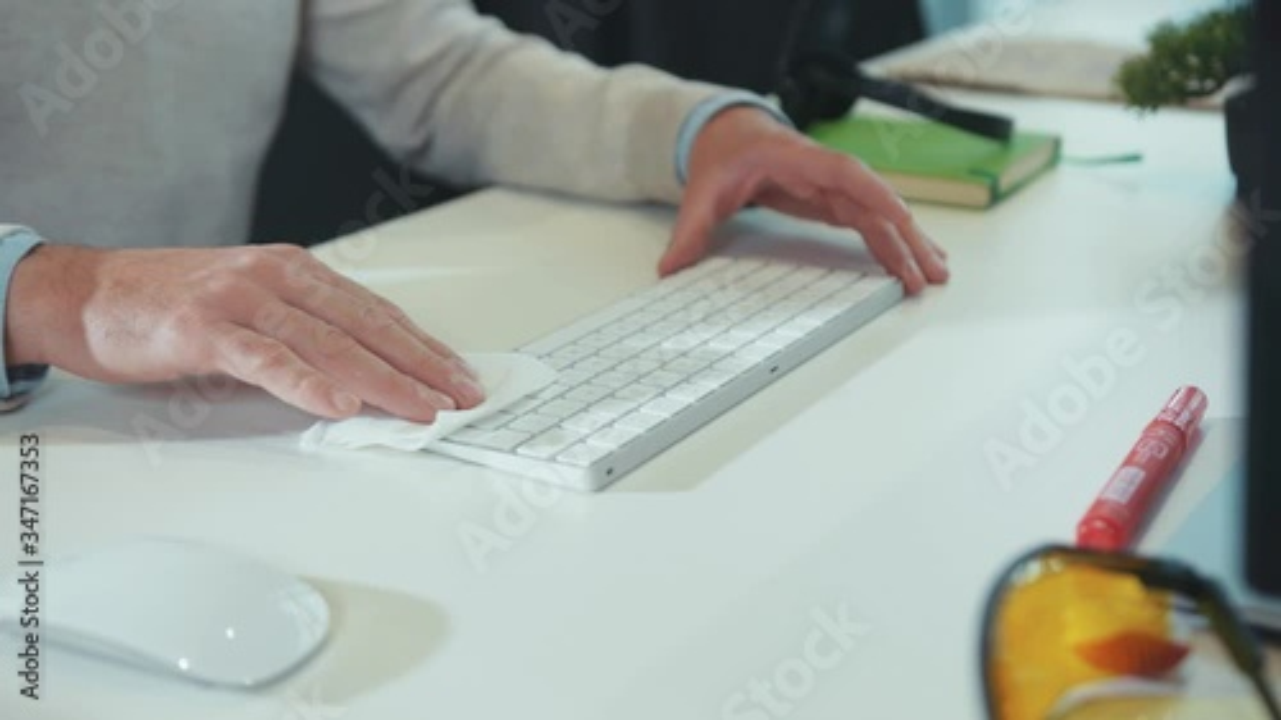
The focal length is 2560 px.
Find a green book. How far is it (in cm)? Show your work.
Position in the image: (941, 157)
Edges: (810, 137), (1054, 165)
Size in pixels = sqrt((1054 - 810)^2 + (165 - 137)^2) = 246 px
True size: about 14.9 cm
Depth = focal length * true size / size in pixels = 2560 * 14.9 / 246 = 155.1 cm
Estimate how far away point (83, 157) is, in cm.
154.1
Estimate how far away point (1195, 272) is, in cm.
137.0
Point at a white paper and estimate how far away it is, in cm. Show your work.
Position in the image: (421, 436)
Edges: (303, 449), (554, 370)
Size in pixels = sqrt((554 - 303)^2 + (449 - 370)^2) = 263 px
True size: about 12.1 cm
Depth = focal length * true size / size in pixels = 2560 * 12.1 / 263 = 117.8 cm
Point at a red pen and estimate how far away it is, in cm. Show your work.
Position in the image: (1141, 475)
Edges: (1092, 547), (1200, 390)
Size in pixels = sqrt((1200 - 1092)^2 + (547 - 390)^2) = 191 px
True size: about 8.0 cm
Depth = focal length * true size / size in pixels = 2560 * 8.0 / 191 = 107.2 cm
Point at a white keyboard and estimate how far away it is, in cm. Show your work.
Position in the image: (669, 365)
Edges: (439, 452), (890, 278)
Size in pixels = sqrt((890 - 439)^2 + (452 - 278)^2) = 483 px
True size: about 23.1 cm
Depth = focal length * true size / size in pixels = 2560 * 23.1 / 483 = 122.4 cm
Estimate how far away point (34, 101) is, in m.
1.511
